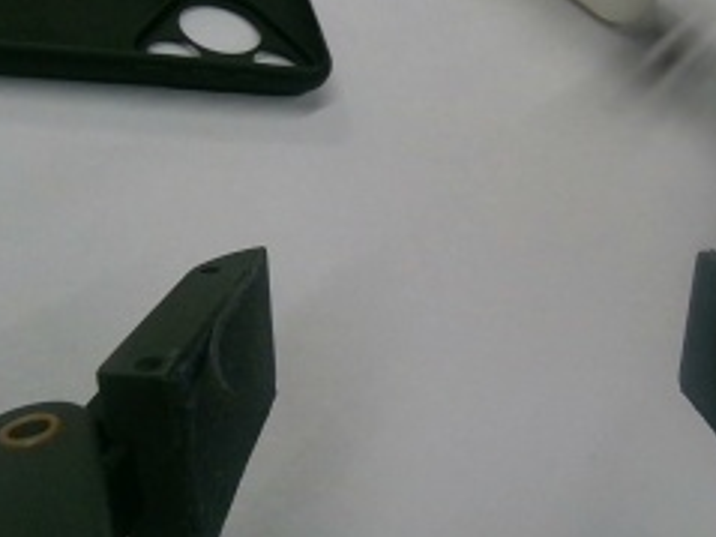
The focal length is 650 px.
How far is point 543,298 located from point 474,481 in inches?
2.90

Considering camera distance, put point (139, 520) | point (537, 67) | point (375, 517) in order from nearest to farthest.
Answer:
point (139, 520) < point (375, 517) < point (537, 67)

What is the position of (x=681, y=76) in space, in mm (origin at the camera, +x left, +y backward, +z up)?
(-179, -346, 106)

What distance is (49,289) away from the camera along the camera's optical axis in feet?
0.545

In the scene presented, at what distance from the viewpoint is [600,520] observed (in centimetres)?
17.5

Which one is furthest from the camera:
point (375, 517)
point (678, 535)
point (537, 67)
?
point (537, 67)

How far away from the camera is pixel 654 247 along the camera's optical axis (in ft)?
0.832

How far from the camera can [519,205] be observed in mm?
242

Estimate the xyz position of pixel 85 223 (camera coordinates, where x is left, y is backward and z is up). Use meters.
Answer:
(0.072, -0.180, 0.012)

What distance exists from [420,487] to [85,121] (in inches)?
5.61

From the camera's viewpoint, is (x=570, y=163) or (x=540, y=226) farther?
(x=570, y=163)

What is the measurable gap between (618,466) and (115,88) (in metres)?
0.193

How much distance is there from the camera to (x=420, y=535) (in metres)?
0.158

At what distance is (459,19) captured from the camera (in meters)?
0.303

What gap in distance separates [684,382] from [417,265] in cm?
10.9

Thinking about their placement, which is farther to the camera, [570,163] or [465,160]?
[570,163]

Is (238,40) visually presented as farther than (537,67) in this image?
No

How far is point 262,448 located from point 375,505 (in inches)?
1.23

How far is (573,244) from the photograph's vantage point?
23.9cm

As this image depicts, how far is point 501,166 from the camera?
251 millimetres

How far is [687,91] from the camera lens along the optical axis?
0.338m

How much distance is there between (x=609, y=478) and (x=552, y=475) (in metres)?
0.020

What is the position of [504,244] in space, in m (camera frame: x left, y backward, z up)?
(-0.052, -0.227, 0.008)
